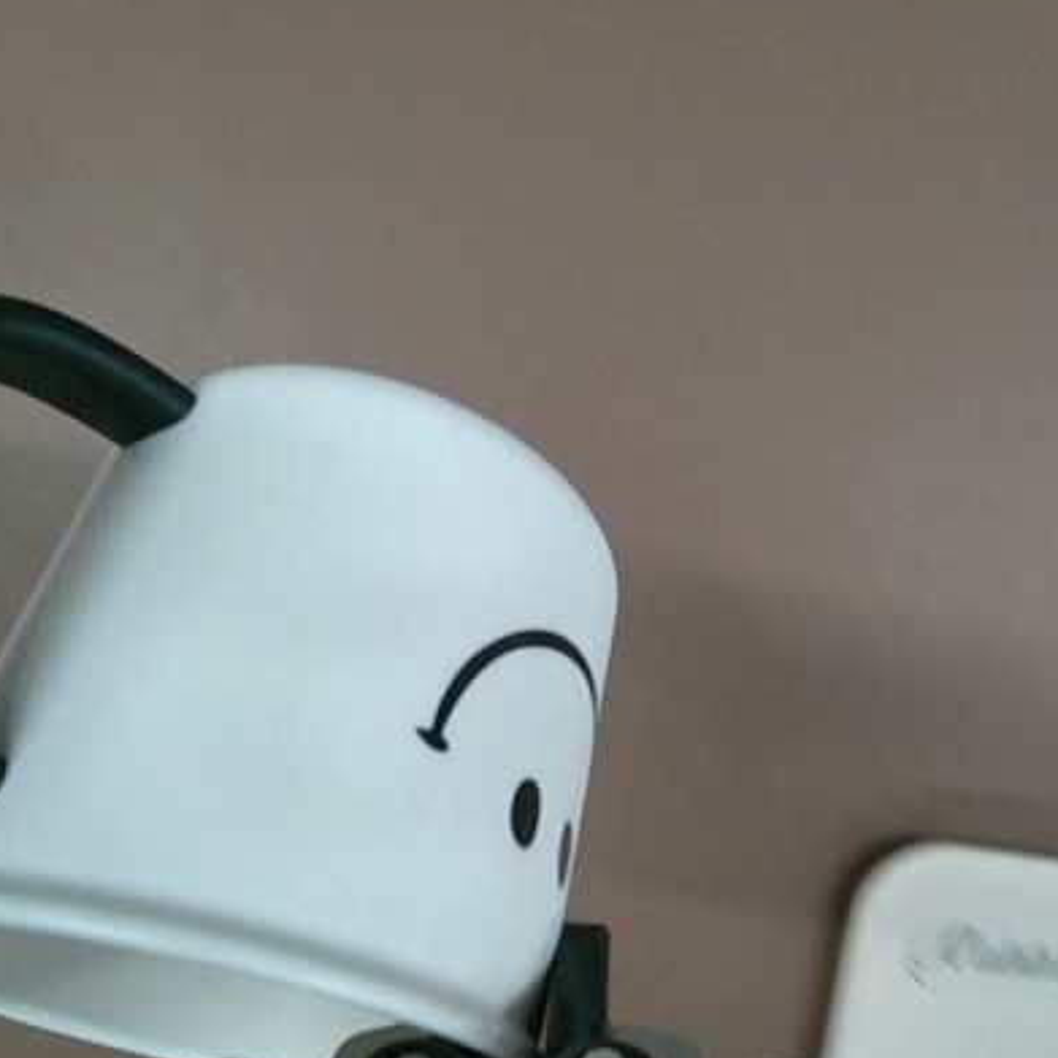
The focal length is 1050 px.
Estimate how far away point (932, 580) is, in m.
0.41
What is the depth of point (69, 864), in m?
0.11
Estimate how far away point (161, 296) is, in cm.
39.0
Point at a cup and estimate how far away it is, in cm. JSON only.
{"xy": [293, 696], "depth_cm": 12.4}
